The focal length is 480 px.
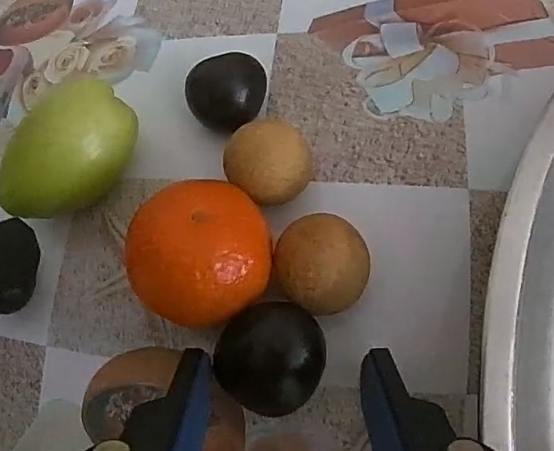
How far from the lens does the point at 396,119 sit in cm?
15.3

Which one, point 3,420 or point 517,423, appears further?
point 3,420

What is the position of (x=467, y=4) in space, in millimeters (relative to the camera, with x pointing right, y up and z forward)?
(74, 87, 164)

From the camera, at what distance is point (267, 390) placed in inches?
4.44

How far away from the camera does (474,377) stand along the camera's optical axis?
12.2 centimetres

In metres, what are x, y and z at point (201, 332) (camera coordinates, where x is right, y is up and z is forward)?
(-0.023, -0.032, 0.140)

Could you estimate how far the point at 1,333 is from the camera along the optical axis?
0.152 meters

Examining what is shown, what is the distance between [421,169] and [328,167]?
0.029m

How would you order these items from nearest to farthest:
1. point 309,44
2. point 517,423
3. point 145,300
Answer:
point 517,423, point 145,300, point 309,44

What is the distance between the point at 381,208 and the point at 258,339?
0.188 ft

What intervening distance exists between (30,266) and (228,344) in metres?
0.066

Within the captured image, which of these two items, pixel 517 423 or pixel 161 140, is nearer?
pixel 517 423

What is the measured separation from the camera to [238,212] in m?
0.121

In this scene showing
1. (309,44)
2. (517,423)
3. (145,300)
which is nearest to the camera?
(517,423)

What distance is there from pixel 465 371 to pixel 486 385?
3.3 centimetres

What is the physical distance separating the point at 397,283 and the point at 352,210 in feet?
0.086

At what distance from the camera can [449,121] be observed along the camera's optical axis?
0.490ft

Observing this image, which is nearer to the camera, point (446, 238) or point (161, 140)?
point (446, 238)

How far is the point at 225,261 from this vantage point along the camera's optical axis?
0.379 ft

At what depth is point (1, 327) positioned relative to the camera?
0.501ft

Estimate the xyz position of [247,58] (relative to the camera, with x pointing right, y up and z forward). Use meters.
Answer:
(-0.010, 0.055, 0.152)

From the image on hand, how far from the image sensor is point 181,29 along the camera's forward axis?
0.183m

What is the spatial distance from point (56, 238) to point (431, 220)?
128 mm
